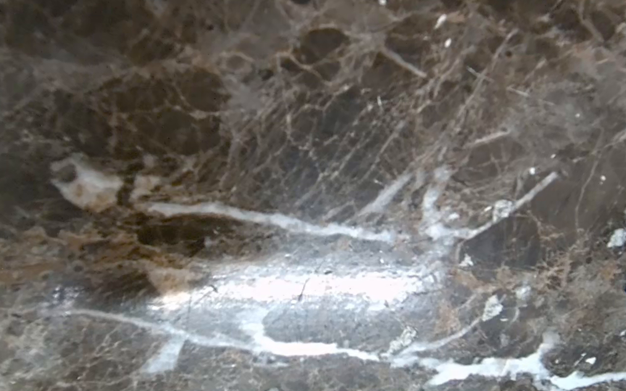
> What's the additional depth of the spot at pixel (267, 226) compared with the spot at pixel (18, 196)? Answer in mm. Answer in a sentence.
From the camera, the spot at pixel (267, 226) is more distant than the spot at pixel (18, 196) by 24 mm.
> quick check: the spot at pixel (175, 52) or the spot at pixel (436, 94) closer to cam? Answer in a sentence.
Of the two, the spot at pixel (175, 52) and the spot at pixel (436, 94), the one nearest the camera is the spot at pixel (175, 52).
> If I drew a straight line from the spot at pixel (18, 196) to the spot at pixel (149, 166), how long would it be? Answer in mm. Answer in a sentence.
The distance of the spot at pixel (18, 196) from the spot at pixel (149, 166) is about 33 mm.
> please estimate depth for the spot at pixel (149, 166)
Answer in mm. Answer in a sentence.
From the look of it, the spot at pixel (149, 166) is 112 mm from the camera.
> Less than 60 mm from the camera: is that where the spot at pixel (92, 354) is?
no
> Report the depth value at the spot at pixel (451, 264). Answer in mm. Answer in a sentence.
Relative to the camera, the spot at pixel (451, 264) sits at a depth of 156 mm.
